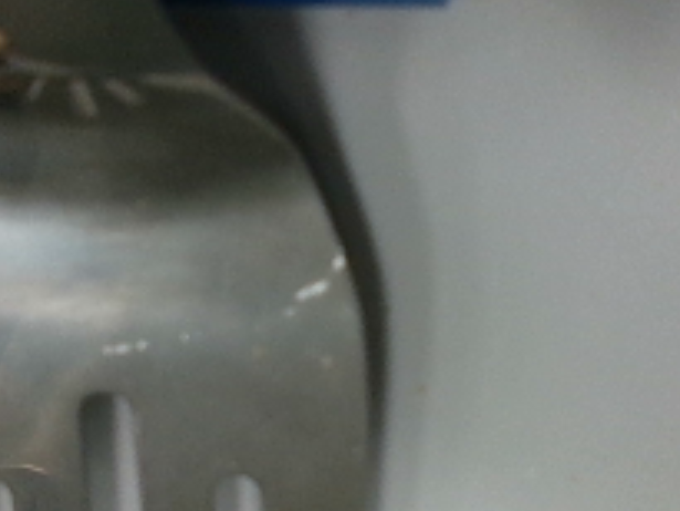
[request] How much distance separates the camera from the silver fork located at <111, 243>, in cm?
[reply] 7
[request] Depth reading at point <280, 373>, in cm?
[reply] 8
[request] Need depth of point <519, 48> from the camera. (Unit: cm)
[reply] 8
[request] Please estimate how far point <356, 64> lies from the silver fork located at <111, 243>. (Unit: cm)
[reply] 2
